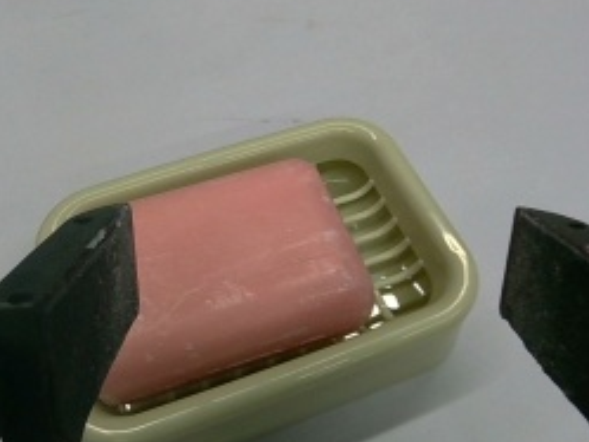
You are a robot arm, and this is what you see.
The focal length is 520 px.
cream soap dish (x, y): 443,303
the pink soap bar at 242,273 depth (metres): 0.135
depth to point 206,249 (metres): 0.139
